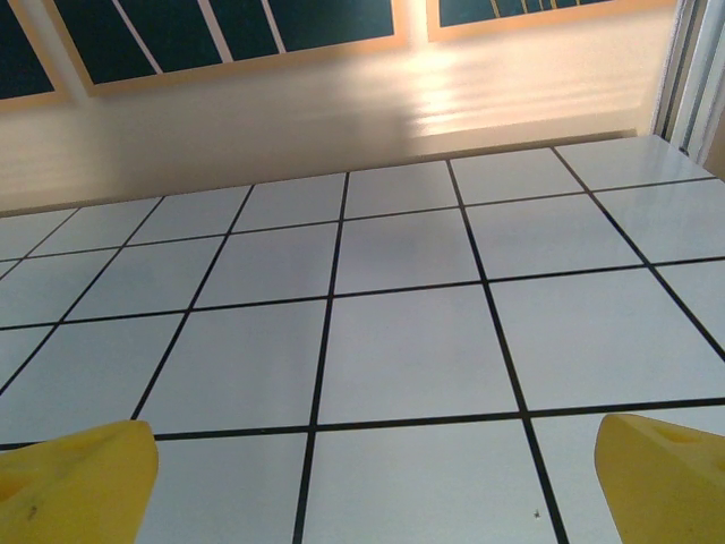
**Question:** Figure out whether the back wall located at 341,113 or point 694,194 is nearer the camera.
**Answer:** Point 694,194 is in front.

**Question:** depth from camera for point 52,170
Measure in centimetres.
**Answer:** 50.6 centimetres.

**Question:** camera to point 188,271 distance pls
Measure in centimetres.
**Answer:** That's 35.0 centimetres.

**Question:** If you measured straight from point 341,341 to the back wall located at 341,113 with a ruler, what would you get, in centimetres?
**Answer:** roughly 28.6 centimetres

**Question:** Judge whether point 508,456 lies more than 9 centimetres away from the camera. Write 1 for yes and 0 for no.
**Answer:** 1

